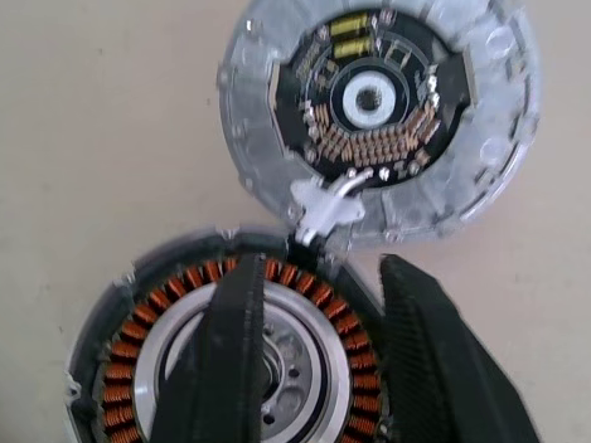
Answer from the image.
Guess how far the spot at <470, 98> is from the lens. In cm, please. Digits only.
14.3
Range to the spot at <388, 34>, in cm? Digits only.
14.5
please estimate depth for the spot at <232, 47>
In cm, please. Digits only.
15.1
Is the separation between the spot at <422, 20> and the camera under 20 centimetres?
yes
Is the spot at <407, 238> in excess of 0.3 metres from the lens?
no
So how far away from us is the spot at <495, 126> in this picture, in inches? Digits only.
5.6
